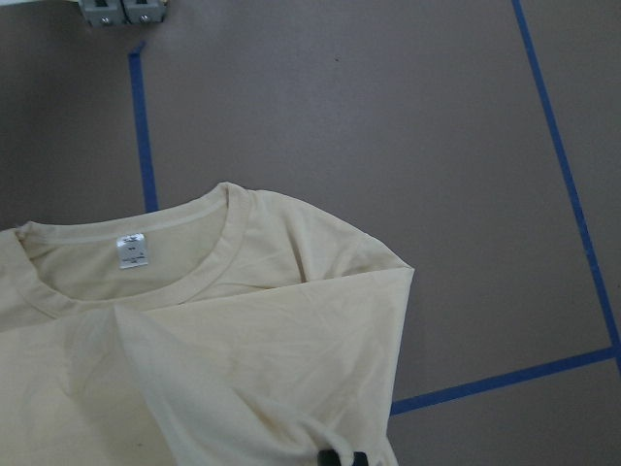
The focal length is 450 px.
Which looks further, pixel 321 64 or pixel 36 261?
pixel 321 64

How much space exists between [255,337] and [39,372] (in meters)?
0.158

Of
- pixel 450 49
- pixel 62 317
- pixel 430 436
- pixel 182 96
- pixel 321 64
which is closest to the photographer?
pixel 62 317

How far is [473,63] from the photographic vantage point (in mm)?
462

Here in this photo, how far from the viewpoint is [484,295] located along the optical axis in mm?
409

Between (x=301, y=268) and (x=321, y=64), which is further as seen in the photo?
(x=321, y=64)

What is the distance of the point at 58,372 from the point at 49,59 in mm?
261

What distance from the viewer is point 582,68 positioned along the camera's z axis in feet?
1.595

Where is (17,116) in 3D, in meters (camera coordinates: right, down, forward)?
(-0.242, -0.098, 0.372)

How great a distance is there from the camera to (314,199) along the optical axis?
401 millimetres

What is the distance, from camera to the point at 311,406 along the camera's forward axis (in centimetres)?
36.0

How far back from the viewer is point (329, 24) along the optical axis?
44.3cm

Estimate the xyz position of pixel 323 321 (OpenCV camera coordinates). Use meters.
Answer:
(0.011, 0.072, 0.377)

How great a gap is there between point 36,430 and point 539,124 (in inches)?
20.32

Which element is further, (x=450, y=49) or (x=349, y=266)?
(x=450, y=49)

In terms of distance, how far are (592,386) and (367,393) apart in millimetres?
212

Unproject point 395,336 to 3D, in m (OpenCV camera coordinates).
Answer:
(0.072, 0.086, 0.385)

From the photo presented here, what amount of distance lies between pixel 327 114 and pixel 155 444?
30.8cm

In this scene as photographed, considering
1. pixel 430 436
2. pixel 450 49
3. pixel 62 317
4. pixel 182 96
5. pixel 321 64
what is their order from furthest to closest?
pixel 450 49
pixel 321 64
pixel 182 96
pixel 430 436
pixel 62 317

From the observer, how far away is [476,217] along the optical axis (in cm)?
42.4

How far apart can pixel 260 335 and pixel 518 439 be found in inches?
9.39

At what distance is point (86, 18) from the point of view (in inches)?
15.23

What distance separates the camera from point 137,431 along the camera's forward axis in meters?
0.324
